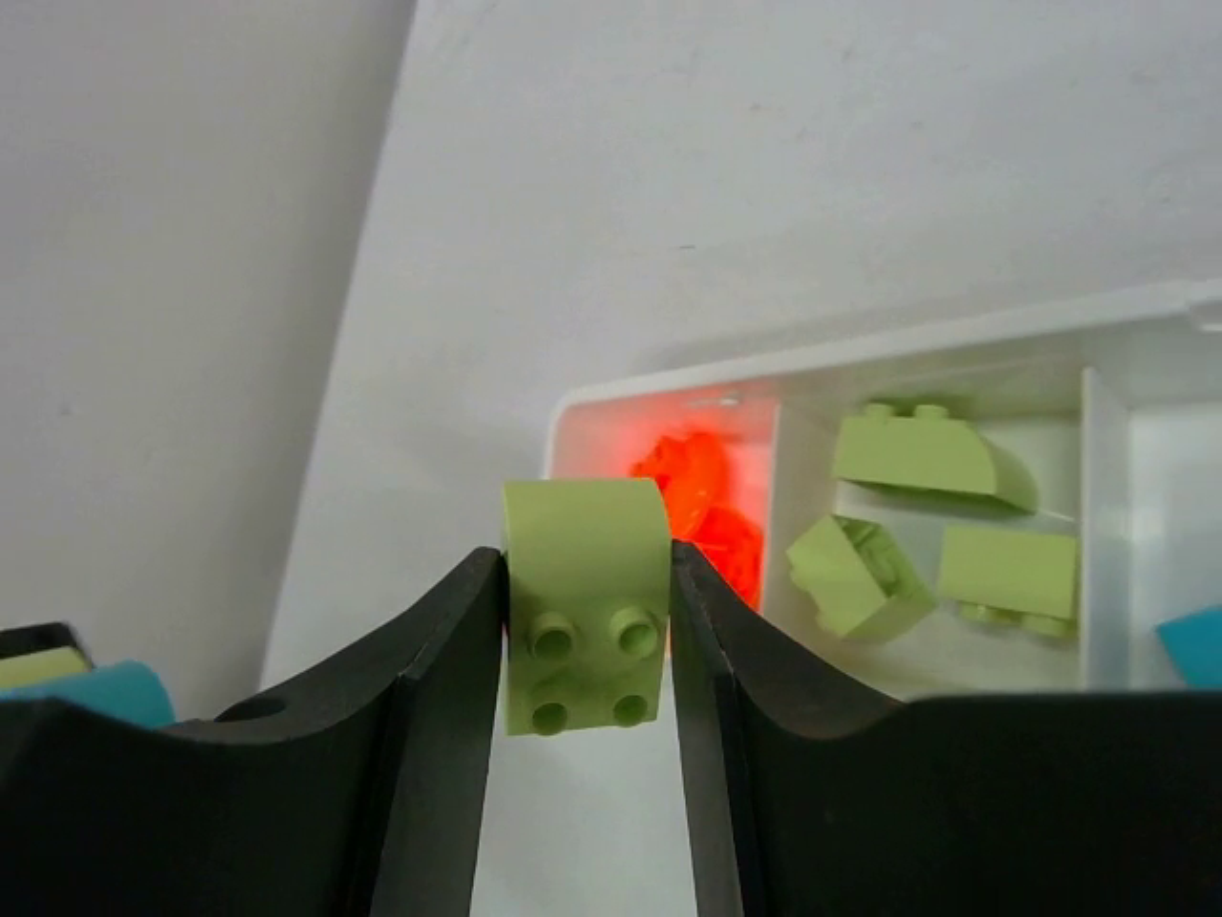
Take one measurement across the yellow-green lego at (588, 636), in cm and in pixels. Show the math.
Real size ≈ 4.8 cm
Edge pixels: (588, 480), (588, 726)
Size in pixels = 726 - 480 = 246 px
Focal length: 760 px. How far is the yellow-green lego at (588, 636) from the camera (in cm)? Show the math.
Depth = focal length · real size / size in pixels = 760 · 4.8 / 246 = 14.8 cm
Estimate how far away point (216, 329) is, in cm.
63.5
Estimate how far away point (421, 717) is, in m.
0.08
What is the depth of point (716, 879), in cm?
8.1
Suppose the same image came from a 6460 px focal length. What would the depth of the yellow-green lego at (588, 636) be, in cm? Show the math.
Depth = focal length · real size / size in pixels = 6460 · 4.8 / 246 = 126.0 cm
